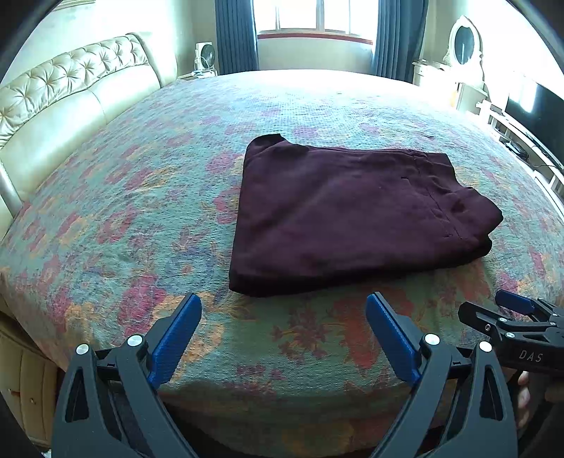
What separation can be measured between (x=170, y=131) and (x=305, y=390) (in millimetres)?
565

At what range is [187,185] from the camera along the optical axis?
27.0cm

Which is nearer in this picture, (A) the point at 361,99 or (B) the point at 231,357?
(B) the point at 231,357

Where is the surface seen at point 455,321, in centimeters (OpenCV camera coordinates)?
(15.3, 7.7, 13.3)

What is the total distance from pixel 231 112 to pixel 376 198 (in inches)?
18.16

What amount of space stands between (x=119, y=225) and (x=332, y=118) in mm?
465

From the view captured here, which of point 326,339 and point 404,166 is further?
point 404,166

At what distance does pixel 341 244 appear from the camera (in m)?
0.168

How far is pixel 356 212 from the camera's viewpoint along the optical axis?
19.1 cm

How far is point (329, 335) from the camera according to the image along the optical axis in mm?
141

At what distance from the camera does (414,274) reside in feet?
0.552

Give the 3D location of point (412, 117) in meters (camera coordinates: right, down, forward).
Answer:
(0.394, -0.357, 0.495)

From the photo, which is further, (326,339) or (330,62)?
(330,62)

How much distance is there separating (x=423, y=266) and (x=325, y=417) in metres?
0.141

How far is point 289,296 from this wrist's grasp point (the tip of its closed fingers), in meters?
0.035

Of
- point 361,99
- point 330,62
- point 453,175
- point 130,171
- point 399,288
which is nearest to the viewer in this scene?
point 399,288

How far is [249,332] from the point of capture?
14.4cm

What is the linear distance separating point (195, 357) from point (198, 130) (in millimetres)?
447

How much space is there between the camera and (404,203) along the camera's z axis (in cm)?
19.7

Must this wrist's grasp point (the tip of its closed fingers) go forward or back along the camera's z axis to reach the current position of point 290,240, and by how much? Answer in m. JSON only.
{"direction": "forward", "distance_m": 0.041}

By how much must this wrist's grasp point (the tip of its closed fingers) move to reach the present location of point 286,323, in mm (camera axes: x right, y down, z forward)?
(2, 30, 18)

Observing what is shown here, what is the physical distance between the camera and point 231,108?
1.672 feet

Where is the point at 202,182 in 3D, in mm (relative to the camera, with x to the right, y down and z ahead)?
(-109, -71, 272)

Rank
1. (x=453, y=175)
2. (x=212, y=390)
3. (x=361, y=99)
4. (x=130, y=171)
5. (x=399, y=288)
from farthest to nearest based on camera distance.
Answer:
1. (x=361, y=99)
2. (x=130, y=171)
3. (x=453, y=175)
4. (x=399, y=288)
5. (x=212, y=390)

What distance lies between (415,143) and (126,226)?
0.537 metres

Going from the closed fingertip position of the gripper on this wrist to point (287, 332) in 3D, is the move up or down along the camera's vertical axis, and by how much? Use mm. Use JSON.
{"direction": "down", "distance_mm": 35}

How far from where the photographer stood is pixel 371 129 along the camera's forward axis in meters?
0.392
